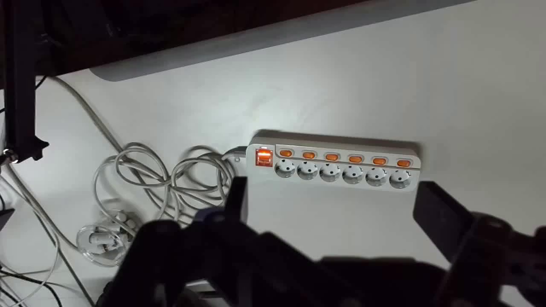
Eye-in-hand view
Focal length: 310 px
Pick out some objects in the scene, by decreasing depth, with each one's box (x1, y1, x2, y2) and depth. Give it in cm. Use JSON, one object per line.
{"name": "clear plastic round object", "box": [76, 225, 128, 267], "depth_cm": 71.5}
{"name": "coiled white cable", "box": [92, 142, 246, 236], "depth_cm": 68.6}
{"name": "clear plastic round object", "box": [274, 159, 296, 178], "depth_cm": 60.3}
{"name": "clear plastic round object", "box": [297, 161, 318, 180], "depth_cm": 59.9}
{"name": "clear plastic round object", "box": [342, 165, 364, 184], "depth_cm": 58.6}
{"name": "clear plastic round object", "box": [366, 167, 387, 186], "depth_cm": 58.2}
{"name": "white power strip", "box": [246, 131, 421, 192], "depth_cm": 57.8}
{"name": "clear plastic round object", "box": [389, 170, 412, 189], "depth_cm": 57.7}

